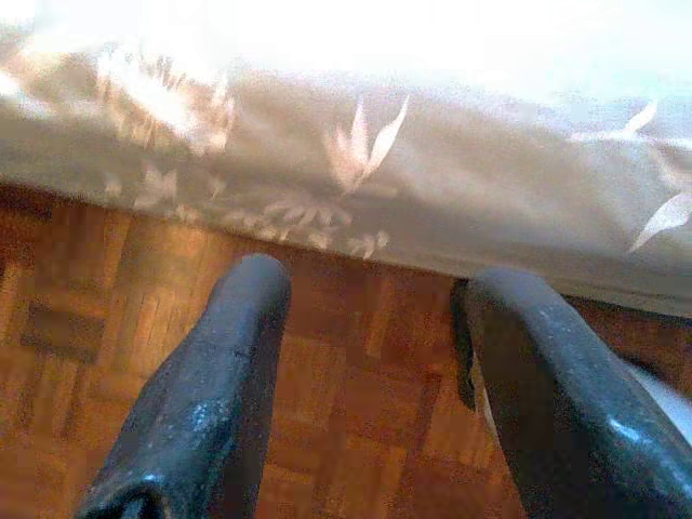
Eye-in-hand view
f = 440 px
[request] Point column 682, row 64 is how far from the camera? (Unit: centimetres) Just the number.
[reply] 21.9
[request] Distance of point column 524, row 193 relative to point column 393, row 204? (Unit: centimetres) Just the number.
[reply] 8.0
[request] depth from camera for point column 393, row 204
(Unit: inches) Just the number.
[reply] 11.1
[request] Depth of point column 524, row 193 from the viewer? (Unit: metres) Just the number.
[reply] 0.248
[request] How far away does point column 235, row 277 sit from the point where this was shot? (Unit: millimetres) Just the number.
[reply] 90
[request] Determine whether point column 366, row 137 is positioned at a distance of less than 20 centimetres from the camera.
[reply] no
